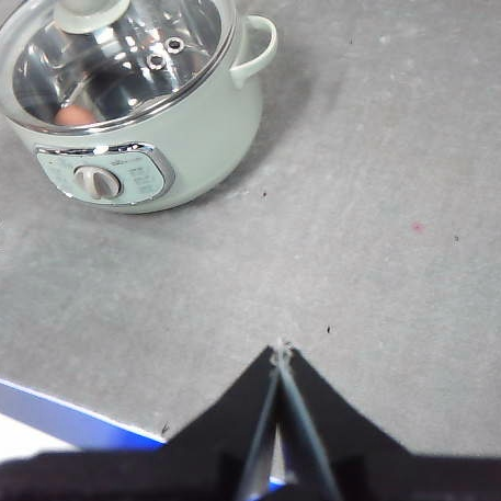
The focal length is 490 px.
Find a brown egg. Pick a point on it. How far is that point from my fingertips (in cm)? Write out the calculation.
Where the fingertips would meet: at (284, 356), depth ≈ 13.4 cm
Brown egg: at (72, 115), depth ≈ 49.9 cm
Forward = object depth − fingertip depth = 49.9 − 13.4 = 36.5 cm
Right of the fingertips ≈ -21.3 cm
Down from the fingertips ≈ -17.3 cm
Total distance = √(forward² + right² + down²) = √(36.5² + (-21.3)² + (-17.3)²) = 45.7 cm
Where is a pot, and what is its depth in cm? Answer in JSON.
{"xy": [131, 98], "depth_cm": 55.0}
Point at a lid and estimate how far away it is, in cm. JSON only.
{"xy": [124, 59], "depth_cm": 52.7}
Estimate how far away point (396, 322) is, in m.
0.428
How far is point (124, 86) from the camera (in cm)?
54.3
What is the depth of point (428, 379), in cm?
40.2
